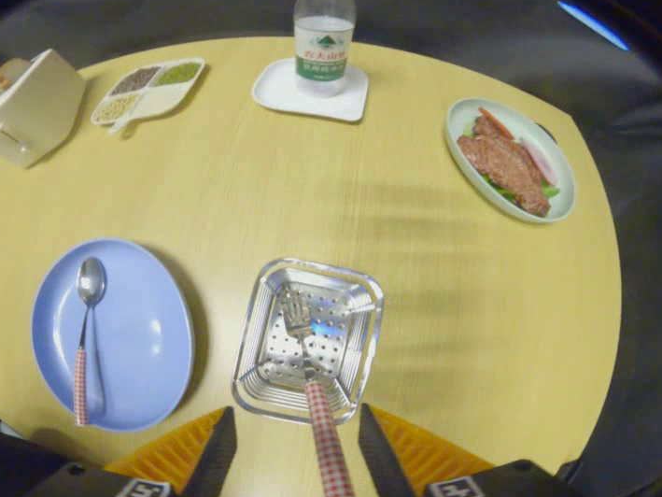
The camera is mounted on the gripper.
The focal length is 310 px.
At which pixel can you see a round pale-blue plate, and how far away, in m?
<140, 338>, 0.244m
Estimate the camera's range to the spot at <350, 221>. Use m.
about 0.301m
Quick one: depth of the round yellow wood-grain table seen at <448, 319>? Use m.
about 0.279m
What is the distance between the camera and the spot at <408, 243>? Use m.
about 0.299m
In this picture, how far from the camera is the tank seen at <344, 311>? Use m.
not in the image
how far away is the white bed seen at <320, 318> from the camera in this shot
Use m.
not visible
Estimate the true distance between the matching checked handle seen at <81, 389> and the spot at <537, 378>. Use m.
about 0.496m
